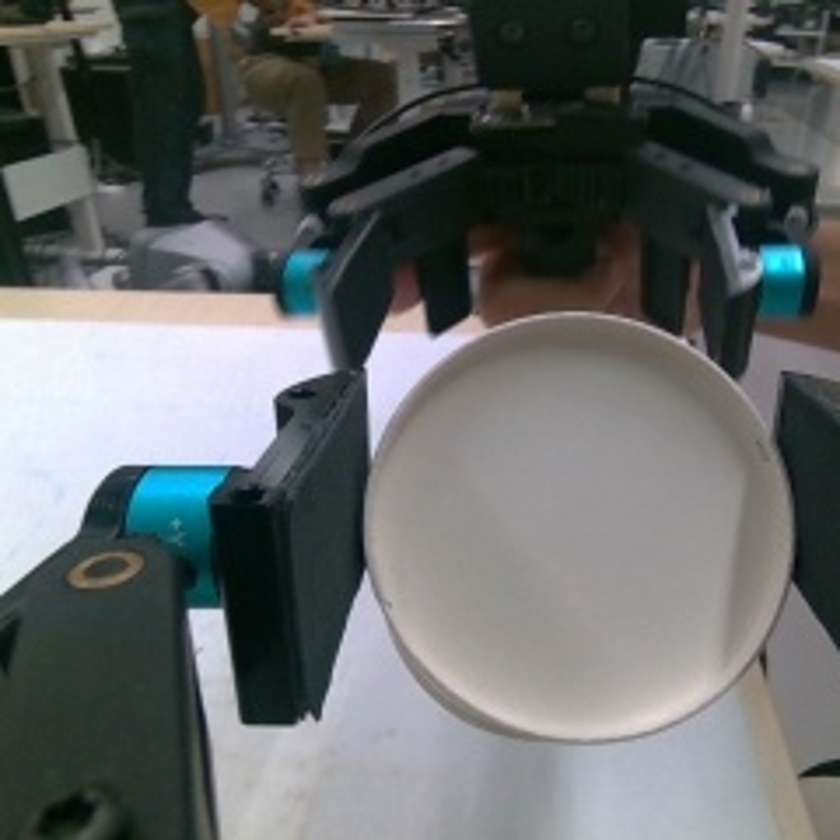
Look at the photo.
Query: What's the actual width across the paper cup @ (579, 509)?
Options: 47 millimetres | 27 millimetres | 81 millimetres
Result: 47 millimetres
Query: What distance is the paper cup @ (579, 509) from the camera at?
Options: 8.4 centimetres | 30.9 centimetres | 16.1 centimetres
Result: 8.4 centimetres
